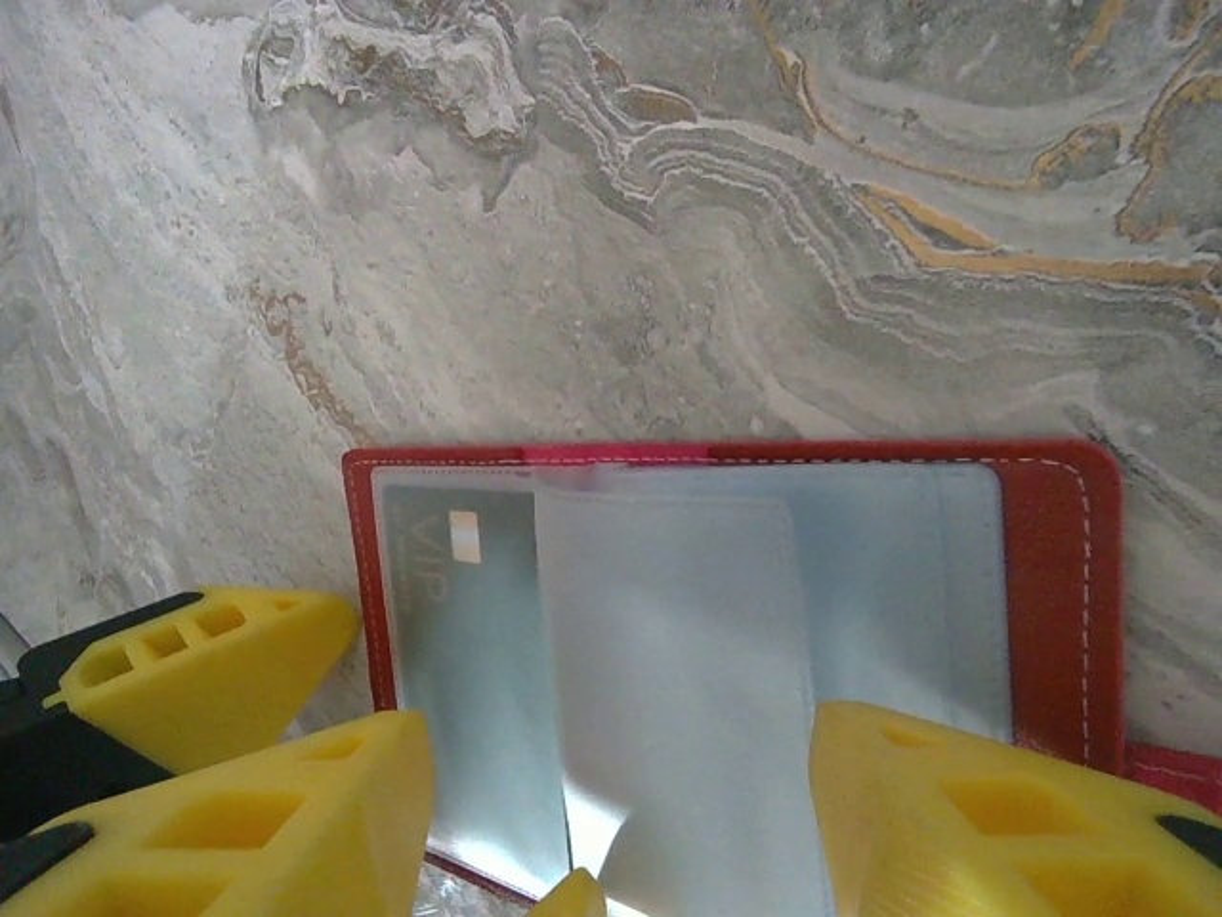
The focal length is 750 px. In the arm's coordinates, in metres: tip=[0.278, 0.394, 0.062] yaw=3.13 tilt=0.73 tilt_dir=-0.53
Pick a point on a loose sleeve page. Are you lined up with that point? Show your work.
Loose sleeve page: at (669, 688)
Spot straight below the gripper: (749, 659)
Error right in the image ~ -0.015 m
Error up in the image ~ -0.009 m
Image right, in the arm's axes = (cos(yaw), sin(yaw)) = (cos(3.13), sin(3.13)) = (-1.000, 0.012)
Image up, in the arm's axes = (-sin(yaw), cos(yaw)) = (-0.012, -1.000)
Move = error right * image right + error up * image up = -0.015 * (-1.000, 0.012) + (-0.009) * (-0.012, -1.000) = (0.015, 0.009) m
Target = tip + move = (0.278, 0.394) + (0.015, 0.009) = (0.293, 0.403) m
Distance to move = sqrt(0.015**2 + 0.009**2) = 0.017 m
Lined up (within 0.02 m)? 0.017 < 0.02, so yes
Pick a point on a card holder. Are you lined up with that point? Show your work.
Card holder: at (1051, 574)
Spot straight below the gripper: (749, 659)
Error right in the image ~ 0.041 m
Error up in the image ~ 0.018 m
Image right, in the arm's axes = (cos(yaw), sin(yaw)) = (cos(3.13), sin(3.13)) = (-1.000, 0.012)
Image up, in the arm's axes = (-sin(yaw), cos(yaw)) = (-0.012, -1.000)
Move = error right * image right + error up * image up = 0.041 * (-1.000, 0.012) + 0.018 * (-0.012, -1.000) = (-0.041, -0.018) m
Target = tip + move = (0.278, 0.394) + (-0.041, -0.018) = (0.237, 0.376) m
Distance to move = sqrt((-0.041)**2 + (-0.018)**2) = 0.045 m
Lined up (within 0.02 m)? 0.045 >= 0.02, so no
